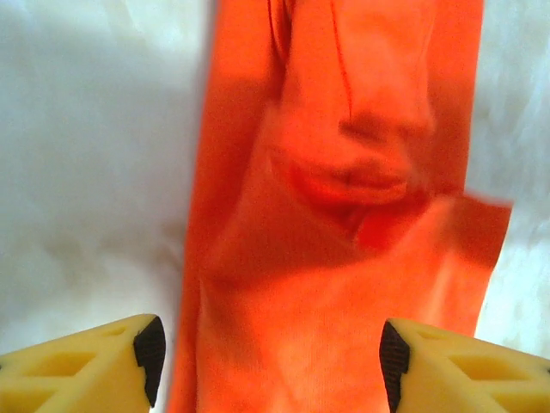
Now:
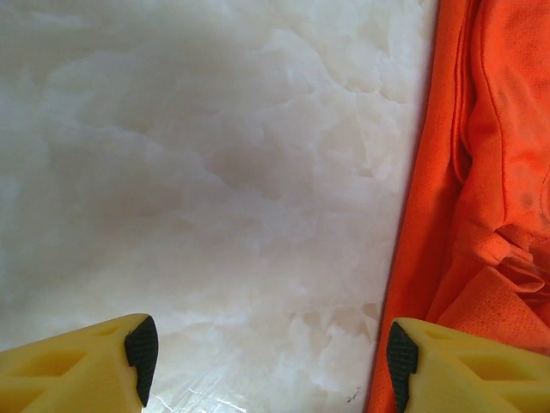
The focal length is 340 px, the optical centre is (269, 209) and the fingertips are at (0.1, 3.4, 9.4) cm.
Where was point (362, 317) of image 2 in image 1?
[159, 239]
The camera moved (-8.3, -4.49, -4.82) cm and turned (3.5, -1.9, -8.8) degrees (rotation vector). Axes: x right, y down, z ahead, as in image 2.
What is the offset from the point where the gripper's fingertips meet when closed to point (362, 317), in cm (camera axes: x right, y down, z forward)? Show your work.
Match in image 1: (159, 239)
Lens distortion: small
Corrected for the turn = (159, 239) rotated by (-3.5, 1.9, 8.8) degrees = (166, 243)
Parallax in x = 166 − 362 = -196 px
Pixels from centre = 166 − 269 = -103 px
Depth = (focal length × move right − pixels from centre × move ahead) ÷ parallax = (340 × (-8.3) − (-103) × (-4.82)) ÷ (-196) = (-2822 − 496.46) ÷ (-196) = -3318.46 ÷ (-196) = 16.9 cm
Right of the camera = (x − centre x) × depth ÷ focal length = (362 − 269) × 16.9 ÷ 340 = 4.6 cm
Down from the camera = (y − centre y) × depth ÷ focal length = (317 − 209) × 16.9 ÷ 340 = 5.4 cm
Offset = (right, down, depth) − fingertips = (4.6, 5.4, 16.9) − (0.1, 3.4, 9.4) = (4.5, 2.0, 7.5) cm
Between the fingers? no
